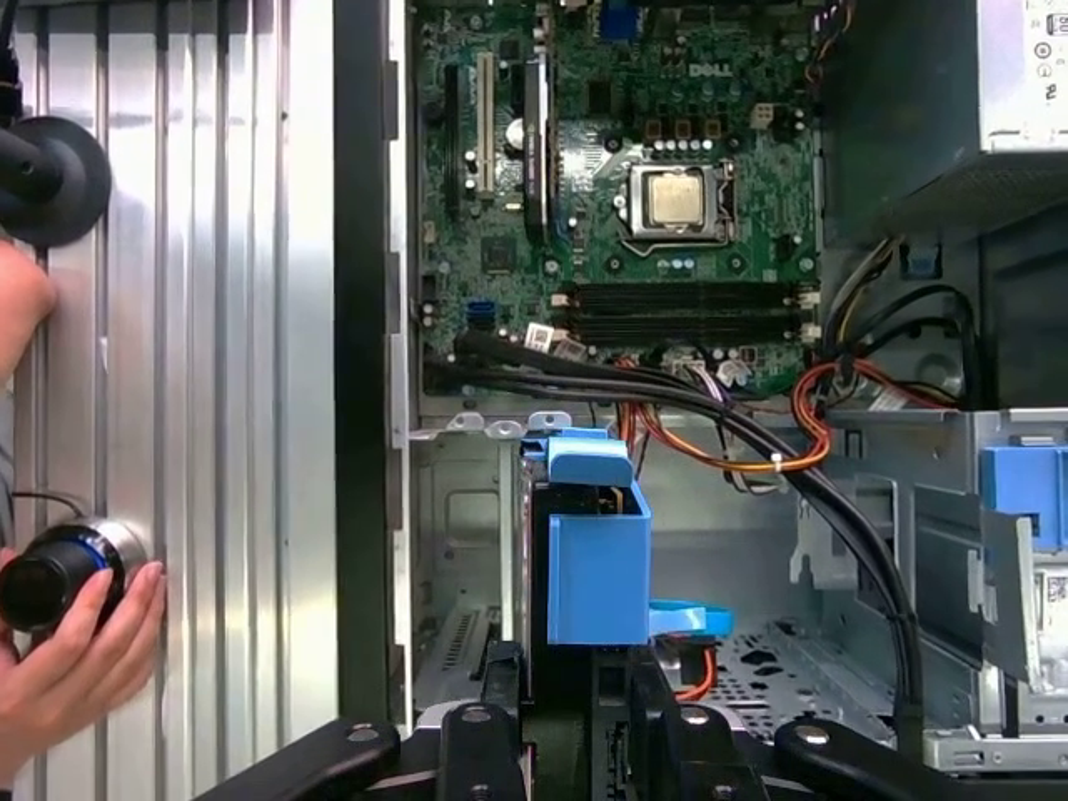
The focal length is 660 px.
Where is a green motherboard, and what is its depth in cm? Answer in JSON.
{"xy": [618, 151], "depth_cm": 40.5}
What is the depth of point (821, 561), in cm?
35.9
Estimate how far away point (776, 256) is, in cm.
40.4
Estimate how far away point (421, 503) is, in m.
0.42
